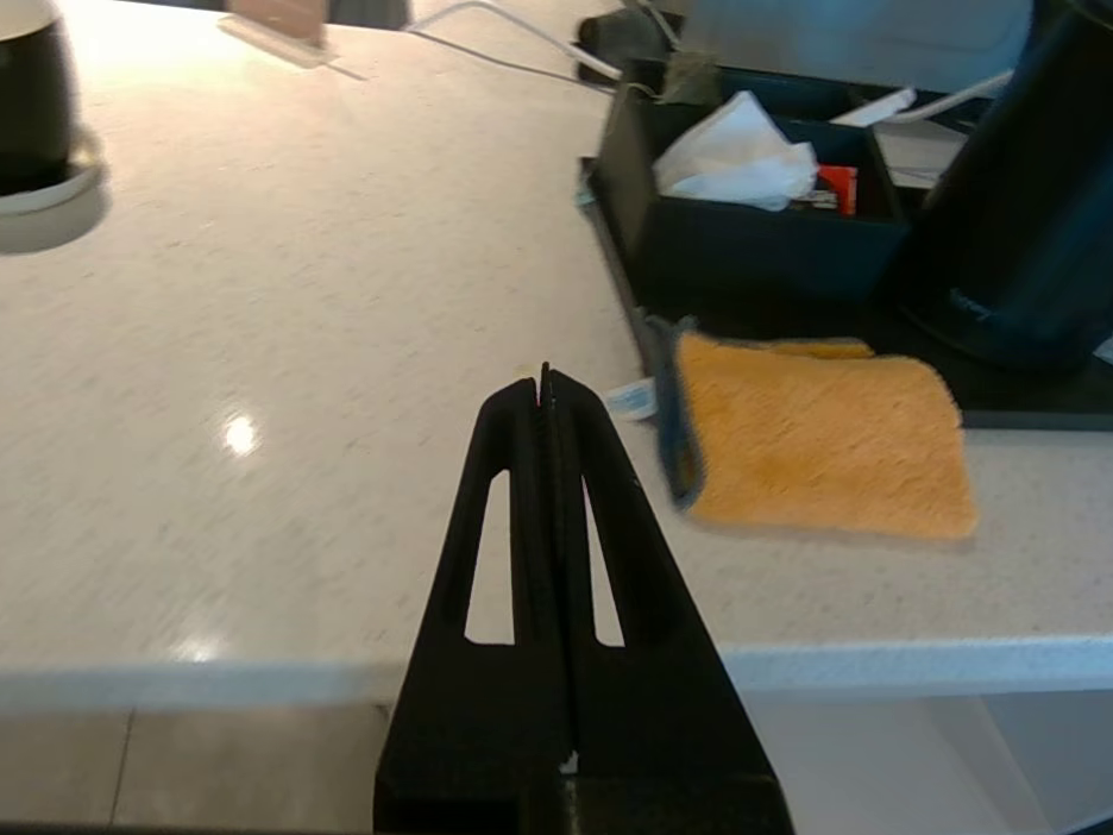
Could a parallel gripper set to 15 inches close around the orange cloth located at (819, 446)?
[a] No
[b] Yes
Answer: b
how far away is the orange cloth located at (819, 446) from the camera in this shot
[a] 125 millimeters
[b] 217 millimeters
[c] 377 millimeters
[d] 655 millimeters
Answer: c
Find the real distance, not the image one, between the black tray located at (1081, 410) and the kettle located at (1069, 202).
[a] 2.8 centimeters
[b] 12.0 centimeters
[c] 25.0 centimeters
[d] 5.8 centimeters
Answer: b
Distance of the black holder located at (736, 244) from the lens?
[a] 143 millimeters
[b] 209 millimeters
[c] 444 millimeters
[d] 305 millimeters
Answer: c
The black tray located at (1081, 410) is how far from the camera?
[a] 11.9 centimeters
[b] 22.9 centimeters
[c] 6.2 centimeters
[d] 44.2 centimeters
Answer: d
